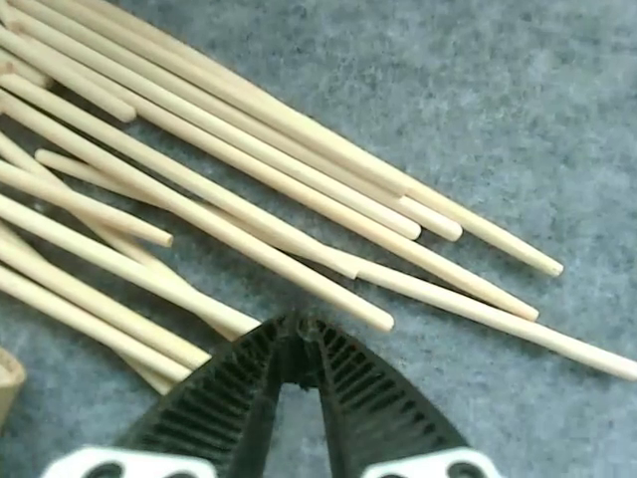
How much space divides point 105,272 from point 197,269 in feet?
0.092

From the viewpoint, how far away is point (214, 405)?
0.287 feet

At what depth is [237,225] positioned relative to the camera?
134 mm

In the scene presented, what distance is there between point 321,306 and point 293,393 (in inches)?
1.05

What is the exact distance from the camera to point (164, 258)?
0.455 ft

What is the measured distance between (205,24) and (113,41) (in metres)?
0.030

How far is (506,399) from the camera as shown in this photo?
13.3cm

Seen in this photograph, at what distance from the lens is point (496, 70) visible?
14.9cm

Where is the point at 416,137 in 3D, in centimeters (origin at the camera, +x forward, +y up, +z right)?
(14.5, 3.3, 2.8)

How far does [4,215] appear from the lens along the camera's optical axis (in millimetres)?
131

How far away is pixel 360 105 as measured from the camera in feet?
0.480

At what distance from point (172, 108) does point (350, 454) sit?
0.373 ft

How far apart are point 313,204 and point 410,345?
0.052 meters

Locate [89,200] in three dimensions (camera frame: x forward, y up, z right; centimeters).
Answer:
(13.5, 1.2, -7.2)

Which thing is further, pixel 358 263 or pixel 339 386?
pixel 358 263

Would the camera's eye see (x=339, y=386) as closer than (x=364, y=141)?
Yes

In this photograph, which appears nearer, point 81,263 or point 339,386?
point 339,386

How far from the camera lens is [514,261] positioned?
0.458 ft

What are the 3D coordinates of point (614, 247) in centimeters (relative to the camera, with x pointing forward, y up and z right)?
(14.0, -0.3, 8.8)

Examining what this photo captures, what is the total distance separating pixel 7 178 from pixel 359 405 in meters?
0.123

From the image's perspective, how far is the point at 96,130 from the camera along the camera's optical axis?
0.452ft
